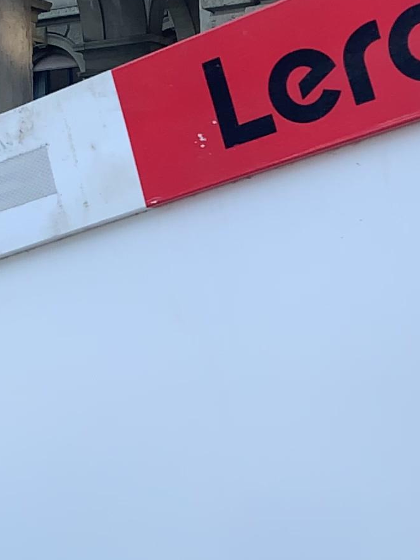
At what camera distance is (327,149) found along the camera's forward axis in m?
0.93

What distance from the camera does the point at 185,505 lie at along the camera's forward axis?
1.02 metres

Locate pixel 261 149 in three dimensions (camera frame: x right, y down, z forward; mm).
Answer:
(48, -122, 941)

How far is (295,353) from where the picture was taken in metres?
0.96

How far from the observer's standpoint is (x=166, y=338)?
40.0 inches

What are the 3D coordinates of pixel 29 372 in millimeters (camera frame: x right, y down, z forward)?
(-194, 99, 1089)

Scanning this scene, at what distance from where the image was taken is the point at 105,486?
1055 mm

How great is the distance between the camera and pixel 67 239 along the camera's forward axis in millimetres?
1062

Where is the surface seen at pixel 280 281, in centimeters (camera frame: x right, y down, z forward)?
(7, 0, 96)

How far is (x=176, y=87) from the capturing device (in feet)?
3.20

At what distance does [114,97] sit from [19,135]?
0.12 m

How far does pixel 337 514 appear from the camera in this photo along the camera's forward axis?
0.95 meters

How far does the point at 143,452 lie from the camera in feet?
3.39
